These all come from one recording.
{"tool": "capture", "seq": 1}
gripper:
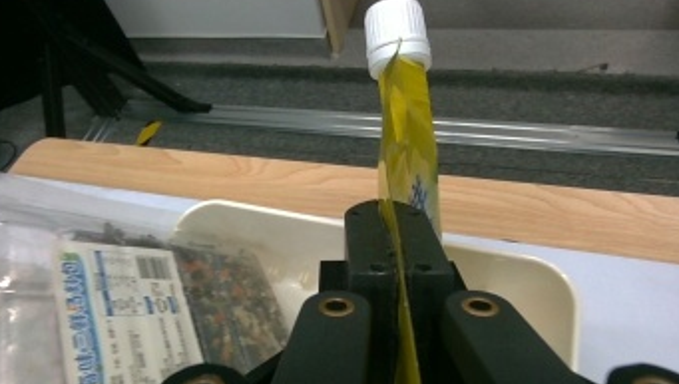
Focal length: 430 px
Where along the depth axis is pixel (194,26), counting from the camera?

1.53 m

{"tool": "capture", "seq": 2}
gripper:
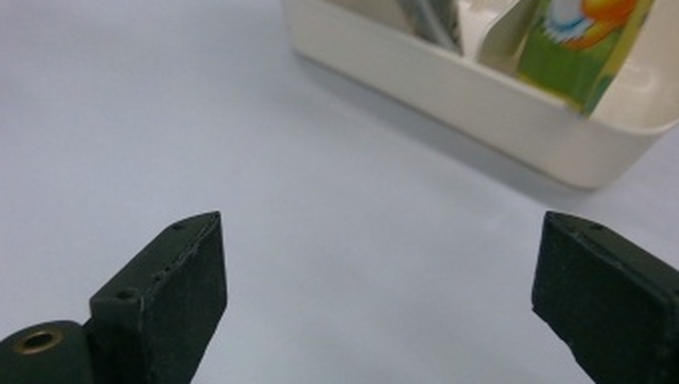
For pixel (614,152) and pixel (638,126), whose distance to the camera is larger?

pixel (638,126)

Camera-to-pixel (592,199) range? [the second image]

0.22 m

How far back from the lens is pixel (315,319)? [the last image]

0.18 m

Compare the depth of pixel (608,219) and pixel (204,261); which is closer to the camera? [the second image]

pixel (204,261)

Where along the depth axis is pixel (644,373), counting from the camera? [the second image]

0.07 m

